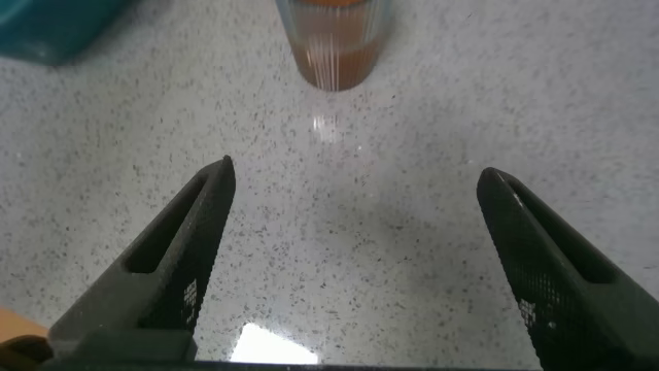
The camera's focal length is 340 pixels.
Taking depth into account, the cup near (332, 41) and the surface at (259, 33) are 120 millimeters apart.
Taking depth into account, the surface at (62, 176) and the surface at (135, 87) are 100 millimeters apart.
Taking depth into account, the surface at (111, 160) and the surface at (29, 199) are 75 millimeters apart.
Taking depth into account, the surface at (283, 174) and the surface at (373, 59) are 120 millimeters apart.
